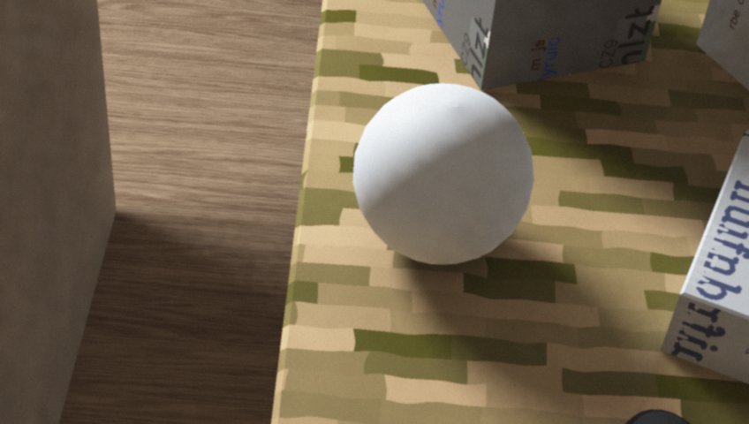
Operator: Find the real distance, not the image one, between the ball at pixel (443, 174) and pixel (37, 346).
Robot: Approximately 75.1 cm.
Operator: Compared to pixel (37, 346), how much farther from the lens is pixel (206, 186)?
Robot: Approximately 34.5 cm.
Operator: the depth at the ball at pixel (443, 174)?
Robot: Approximately 37.7 cm.
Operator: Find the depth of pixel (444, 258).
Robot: Approximately 39.4 cm.
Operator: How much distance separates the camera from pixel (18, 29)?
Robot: Approximately 91.7 cm.
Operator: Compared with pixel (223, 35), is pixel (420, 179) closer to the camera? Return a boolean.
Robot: True
